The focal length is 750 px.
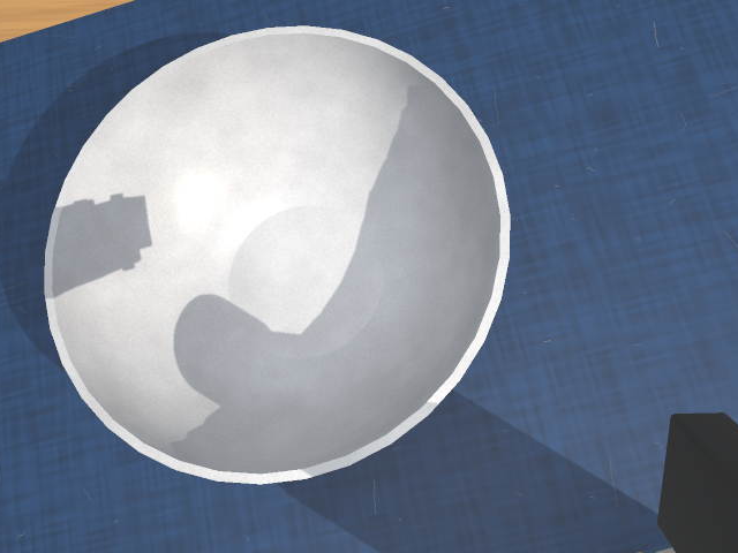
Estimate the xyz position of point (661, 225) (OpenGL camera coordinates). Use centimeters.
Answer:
(11.1, 1.9, -28.5)

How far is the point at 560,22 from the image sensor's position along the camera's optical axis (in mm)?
316

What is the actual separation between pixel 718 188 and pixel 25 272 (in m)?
0.29

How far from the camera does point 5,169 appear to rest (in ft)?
1.12

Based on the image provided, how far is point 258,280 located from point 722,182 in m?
0.18

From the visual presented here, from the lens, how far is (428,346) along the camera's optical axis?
26.6 cm

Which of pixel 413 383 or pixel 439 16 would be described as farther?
pixel 439 16

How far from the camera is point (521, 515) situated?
26.4 cm

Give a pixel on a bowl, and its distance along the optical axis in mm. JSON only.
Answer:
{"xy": [277, 255], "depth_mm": 302}

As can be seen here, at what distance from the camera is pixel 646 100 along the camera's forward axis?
30.0 centimetres

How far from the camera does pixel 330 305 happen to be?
0.29 meters

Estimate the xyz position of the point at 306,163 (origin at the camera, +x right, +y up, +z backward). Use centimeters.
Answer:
(-2.6, 4.7, -30.6)

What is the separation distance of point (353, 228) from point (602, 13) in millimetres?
139

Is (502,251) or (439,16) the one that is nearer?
(502,251)

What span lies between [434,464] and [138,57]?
0.23m

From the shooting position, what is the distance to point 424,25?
0.33 m

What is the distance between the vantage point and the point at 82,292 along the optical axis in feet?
0.88
